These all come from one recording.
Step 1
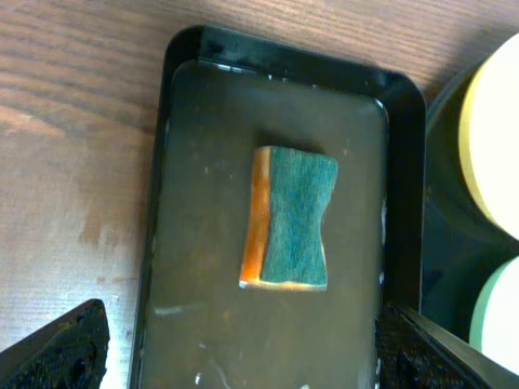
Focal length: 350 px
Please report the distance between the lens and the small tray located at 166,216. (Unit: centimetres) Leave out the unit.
22.8
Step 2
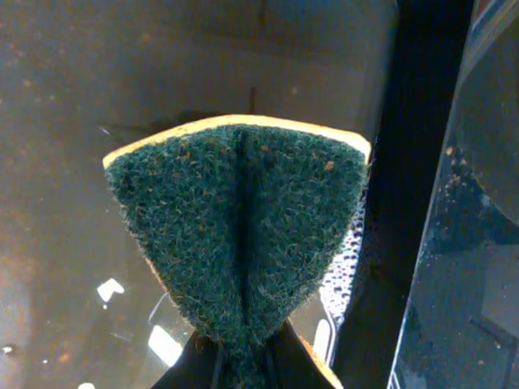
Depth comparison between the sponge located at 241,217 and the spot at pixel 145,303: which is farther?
spot at pixel 145,303
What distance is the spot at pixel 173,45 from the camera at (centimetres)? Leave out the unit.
12.9
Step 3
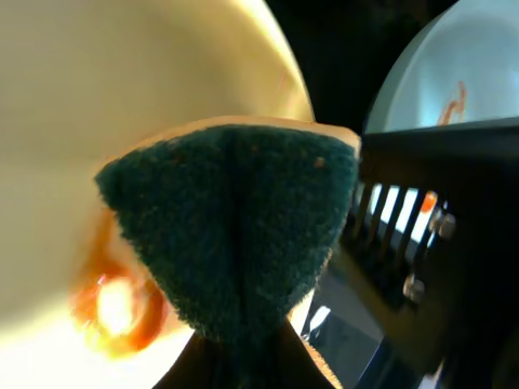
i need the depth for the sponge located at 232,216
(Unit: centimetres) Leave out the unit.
6.9
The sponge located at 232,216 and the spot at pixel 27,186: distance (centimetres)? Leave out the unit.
5.5
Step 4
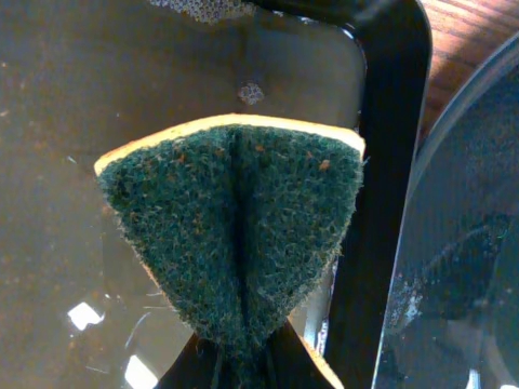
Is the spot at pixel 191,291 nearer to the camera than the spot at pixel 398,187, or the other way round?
spot at pixel 191,291
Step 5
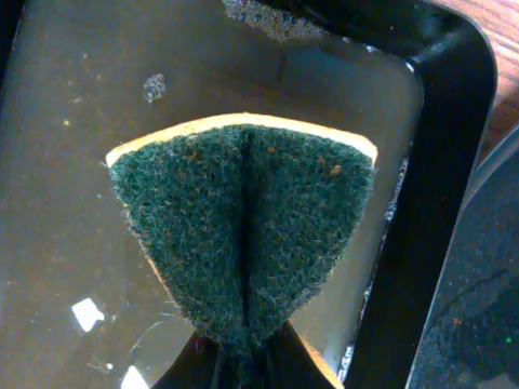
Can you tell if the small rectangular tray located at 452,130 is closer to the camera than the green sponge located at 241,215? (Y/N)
N
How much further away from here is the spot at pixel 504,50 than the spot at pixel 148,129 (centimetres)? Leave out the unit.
3.7
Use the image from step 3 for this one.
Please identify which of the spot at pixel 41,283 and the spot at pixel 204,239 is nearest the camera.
spot at pixel 204,239
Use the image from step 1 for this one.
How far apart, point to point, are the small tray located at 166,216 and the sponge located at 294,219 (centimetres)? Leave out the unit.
8.4
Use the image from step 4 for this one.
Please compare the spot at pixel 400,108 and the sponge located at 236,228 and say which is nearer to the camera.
sponge located at 236,228
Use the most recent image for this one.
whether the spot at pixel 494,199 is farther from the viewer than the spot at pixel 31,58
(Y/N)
Y
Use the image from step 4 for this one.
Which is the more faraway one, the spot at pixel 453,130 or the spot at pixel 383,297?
spot at pixel 453,130
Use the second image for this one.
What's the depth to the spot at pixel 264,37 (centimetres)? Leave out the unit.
13.5
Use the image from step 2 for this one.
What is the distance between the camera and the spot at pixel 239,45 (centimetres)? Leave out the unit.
13.4
